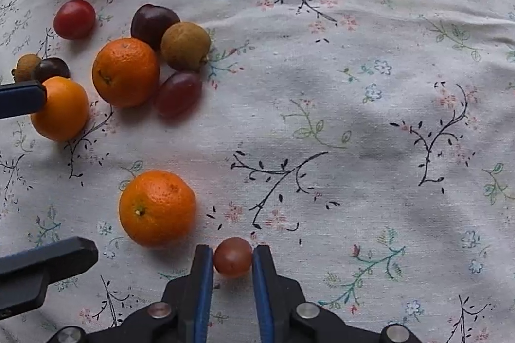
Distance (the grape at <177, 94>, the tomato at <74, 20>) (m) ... 0.109
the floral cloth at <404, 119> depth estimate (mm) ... 123
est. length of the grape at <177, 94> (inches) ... 1.1
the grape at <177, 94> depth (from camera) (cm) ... 14.4
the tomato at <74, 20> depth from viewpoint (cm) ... 16.6
